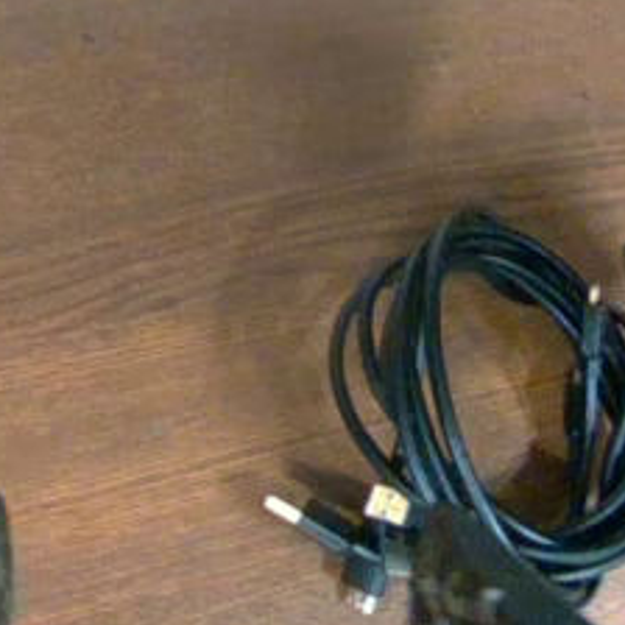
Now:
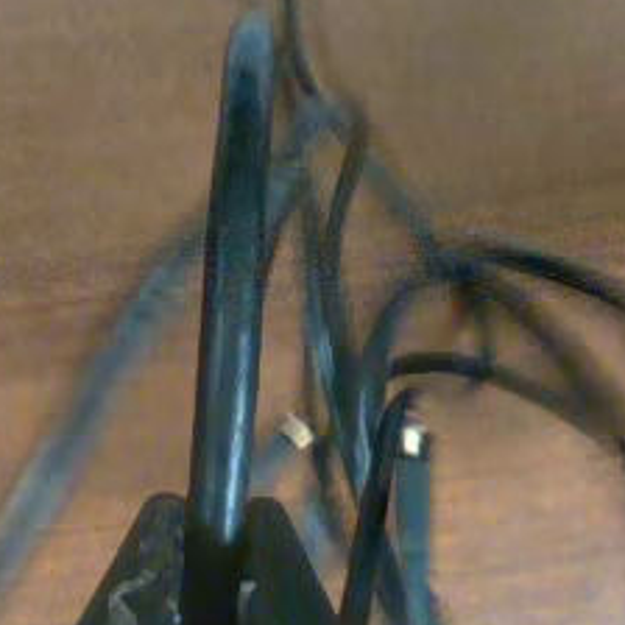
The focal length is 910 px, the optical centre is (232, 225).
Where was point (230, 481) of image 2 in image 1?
moved
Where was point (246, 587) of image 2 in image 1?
on the gripper
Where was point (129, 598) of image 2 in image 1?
on the gripper
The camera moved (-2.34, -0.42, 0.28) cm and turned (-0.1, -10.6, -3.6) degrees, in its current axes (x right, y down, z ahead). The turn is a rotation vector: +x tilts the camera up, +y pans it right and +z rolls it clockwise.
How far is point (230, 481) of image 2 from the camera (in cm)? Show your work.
Same point in image 1: it moved, so can't triangulate
Depth ≈ 8.0 cm
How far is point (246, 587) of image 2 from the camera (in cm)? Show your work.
Same point in image 1: it moves with the camera, so can't triangulate
Depth ≈ 7.3 cm
